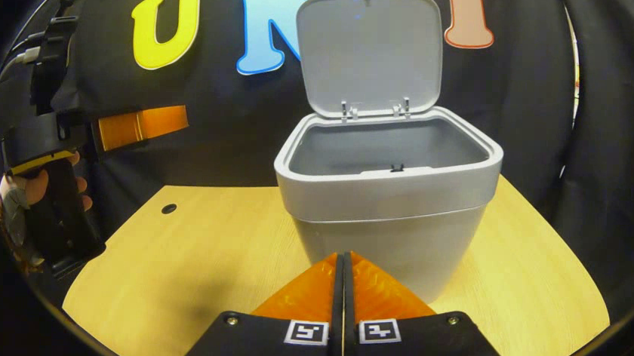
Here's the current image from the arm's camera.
Prompt: How far back from the spot at <268, 1> is the spot at <140, 179> along the optical axis?
(a) 147 millimeters
(b) 698 millimeters
(c) 1518 millimeters
(d) 321 millimeters
Response: d

Prompt: what is distance between the spot at <392, 91> and the spot at <515, 300>
(a) 584 millimeters
(b) 416 millimeters
Response: b

Prompt: If I'm looking through this camera, how far away is the spot at <392, 91>?
(a) 298 millimeters
(b) 562 millimeters
Response: a

Prompt: What distance separates the spot at <412, 191> from the camera?
(a) 82 millimeters
(b) 168 millimeters
(c) 343 millimeters
(d) 703 millimeters
Response: b

Prompt: Camera distance of the spot at <170, 59>?
(a) 1191 millimeters
(b) 753 millimeters
(c) 300 millimeters
(d) 475 millimeters
Response: d

